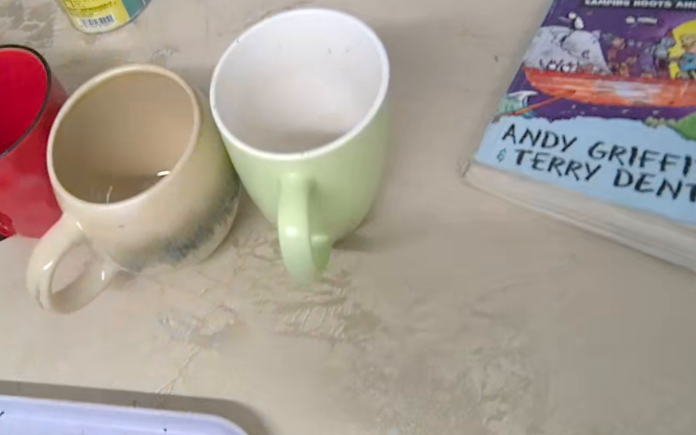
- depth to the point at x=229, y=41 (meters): 0.411
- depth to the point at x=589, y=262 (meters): 0.316
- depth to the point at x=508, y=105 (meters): 0.338
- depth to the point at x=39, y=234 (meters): 0.333
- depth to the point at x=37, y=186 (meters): 0.296
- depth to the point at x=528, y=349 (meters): 0.296
